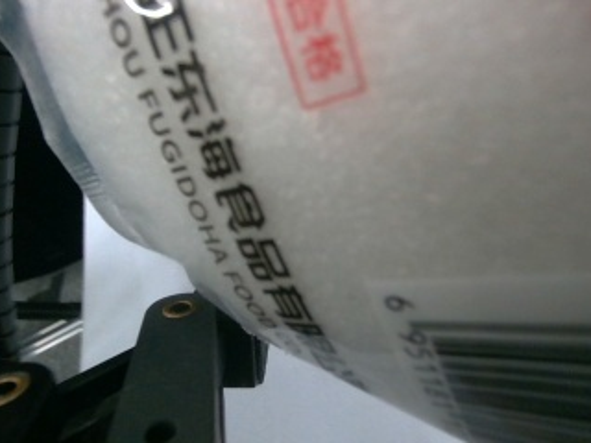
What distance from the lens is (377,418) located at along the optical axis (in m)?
0.15

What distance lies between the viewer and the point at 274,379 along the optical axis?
0.17 meters

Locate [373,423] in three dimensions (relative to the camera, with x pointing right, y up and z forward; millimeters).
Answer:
(30, -76, 148)

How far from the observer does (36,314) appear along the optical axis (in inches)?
49.69

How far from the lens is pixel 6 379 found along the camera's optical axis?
7.0 centimetres

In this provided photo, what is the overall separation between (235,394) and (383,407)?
0.07m

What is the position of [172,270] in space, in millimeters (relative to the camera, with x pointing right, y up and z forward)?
(-74, -30, 248)

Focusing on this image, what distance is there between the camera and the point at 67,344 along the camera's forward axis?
1.21m

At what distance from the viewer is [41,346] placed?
1.24 m

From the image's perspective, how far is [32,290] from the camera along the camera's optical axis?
1.38 m

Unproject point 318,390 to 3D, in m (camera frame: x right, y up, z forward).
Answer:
(0.010, -0.070, 0.165)

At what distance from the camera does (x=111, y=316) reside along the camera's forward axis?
0.24m

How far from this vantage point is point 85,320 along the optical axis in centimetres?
24.3
